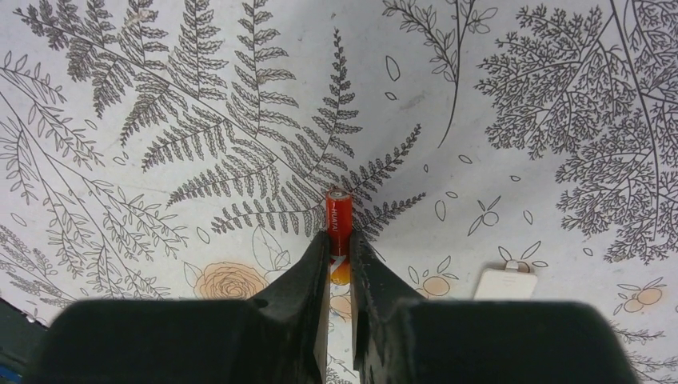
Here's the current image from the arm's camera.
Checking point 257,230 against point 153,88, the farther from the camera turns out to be point 257,230.
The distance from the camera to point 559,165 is 12.9 cm.
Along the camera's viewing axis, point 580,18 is 10.6 cm out.
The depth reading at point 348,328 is 17.9 cm.
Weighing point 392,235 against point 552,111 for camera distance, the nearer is point 552,111.
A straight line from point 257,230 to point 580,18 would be 14.0 cm long.
